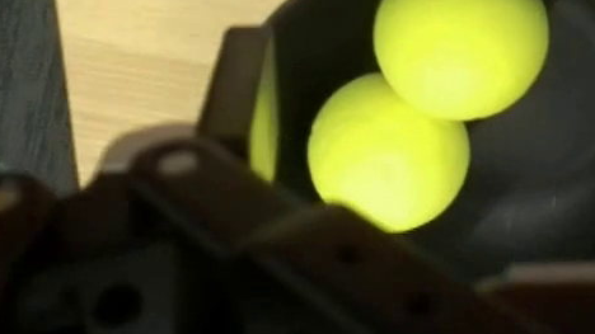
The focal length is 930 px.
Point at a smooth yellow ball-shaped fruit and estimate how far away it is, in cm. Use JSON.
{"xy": [389, 153], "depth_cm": 31.7}
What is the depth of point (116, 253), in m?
0.101
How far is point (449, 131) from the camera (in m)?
0.327
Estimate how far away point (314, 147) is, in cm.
33.3
